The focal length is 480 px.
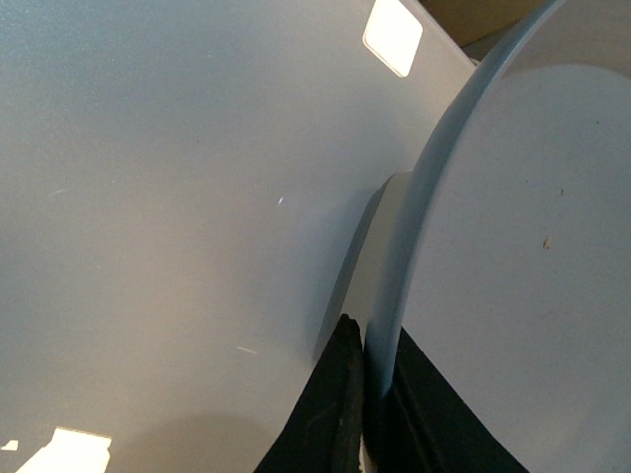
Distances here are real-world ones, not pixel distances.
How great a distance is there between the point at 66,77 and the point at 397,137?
0.345 m

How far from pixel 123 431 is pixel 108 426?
12 mm

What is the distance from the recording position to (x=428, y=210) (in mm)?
86

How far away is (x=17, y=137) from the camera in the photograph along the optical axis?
32.8 cm

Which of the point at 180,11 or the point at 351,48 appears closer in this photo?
the point at 180,11

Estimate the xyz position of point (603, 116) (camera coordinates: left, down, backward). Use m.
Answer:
(-0.087, -0.036, -0.142)

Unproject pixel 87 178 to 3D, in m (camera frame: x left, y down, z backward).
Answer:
(0.169, -0.043, -0.356)

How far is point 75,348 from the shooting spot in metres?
0.348

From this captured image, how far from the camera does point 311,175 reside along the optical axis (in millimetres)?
478

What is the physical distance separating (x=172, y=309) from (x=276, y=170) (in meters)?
0.158

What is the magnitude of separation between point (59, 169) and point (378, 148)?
0.321 metres

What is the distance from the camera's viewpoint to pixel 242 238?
43.1 cm

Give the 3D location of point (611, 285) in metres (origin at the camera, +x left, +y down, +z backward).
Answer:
(-0.099, 0.017, -0.159)

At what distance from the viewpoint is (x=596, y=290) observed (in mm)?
155

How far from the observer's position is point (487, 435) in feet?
0.223

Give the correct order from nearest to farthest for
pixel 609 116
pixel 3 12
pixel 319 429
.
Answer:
pixel 319 429 < pixel 609 116 < pixel 3 12

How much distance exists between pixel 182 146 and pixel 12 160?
0.123 m

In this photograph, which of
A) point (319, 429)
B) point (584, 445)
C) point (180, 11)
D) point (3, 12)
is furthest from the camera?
point (180, 11)

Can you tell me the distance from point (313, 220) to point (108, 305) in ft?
0.666

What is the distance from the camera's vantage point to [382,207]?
1.626 ft

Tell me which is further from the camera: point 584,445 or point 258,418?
point 258,418

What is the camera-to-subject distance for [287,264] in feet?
1.500

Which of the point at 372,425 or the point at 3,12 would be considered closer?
the point at 372,425
